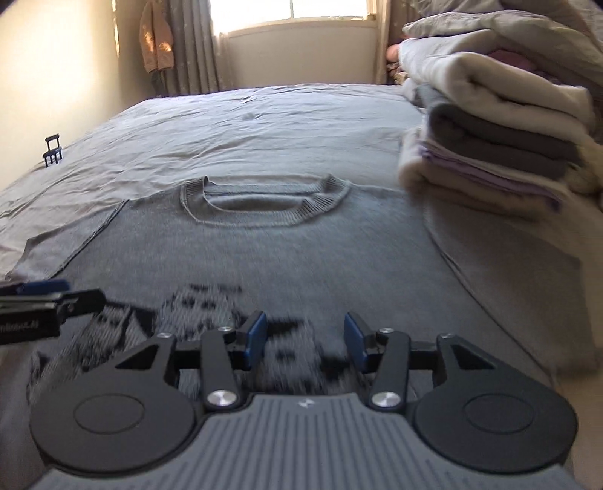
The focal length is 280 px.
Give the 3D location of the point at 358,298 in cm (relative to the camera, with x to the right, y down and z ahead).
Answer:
(3.4, 3.1, 17.5)

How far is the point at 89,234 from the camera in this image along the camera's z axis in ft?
0.854

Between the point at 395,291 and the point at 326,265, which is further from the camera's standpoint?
the point at 326,265

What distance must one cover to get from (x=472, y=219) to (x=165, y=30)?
101.80 inches

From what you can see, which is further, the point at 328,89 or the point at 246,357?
the point at 328,89

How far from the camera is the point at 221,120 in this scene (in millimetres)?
634

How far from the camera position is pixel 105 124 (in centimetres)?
102.4

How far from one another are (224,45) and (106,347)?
246.6 cm

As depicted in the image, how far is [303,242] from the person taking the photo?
0.224 m

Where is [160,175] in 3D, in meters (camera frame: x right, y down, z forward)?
(-0.222, -0.115, 0.380)

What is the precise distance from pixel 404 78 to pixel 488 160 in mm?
1557

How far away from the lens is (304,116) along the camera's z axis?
0.596 metres

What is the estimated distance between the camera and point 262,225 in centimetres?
24.6

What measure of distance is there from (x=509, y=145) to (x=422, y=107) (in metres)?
0.144

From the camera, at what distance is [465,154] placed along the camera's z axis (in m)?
0.219

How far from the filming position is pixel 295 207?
0.881 ft

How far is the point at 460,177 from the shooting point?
24.0 centimetres

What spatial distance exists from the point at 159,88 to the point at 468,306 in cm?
269.1

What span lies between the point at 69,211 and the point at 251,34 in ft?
7.349

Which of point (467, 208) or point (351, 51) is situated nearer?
point (467, 208)

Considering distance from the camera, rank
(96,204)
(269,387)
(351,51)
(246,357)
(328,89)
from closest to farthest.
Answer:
(246,357)
(269,387)
(96,204)
(328,89)
(351,51)

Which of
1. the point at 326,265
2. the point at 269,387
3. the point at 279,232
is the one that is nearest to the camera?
the point at 269,387

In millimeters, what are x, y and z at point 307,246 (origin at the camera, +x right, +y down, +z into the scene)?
(3, -3, 220)
